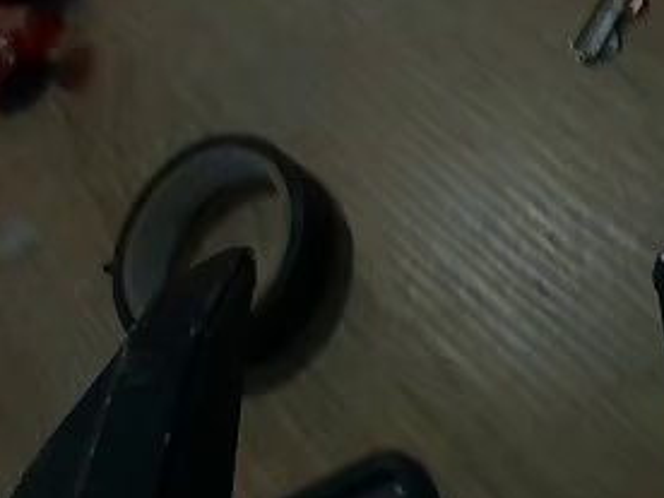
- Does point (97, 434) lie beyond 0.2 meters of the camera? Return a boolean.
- False
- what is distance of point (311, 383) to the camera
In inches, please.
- 7.1 inches.
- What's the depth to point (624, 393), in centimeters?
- 14.8 centimeters.
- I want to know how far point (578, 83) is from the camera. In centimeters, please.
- 17.5 centimeters.
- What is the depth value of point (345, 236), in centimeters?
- 18.9 centimeters.
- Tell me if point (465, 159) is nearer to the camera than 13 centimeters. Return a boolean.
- False
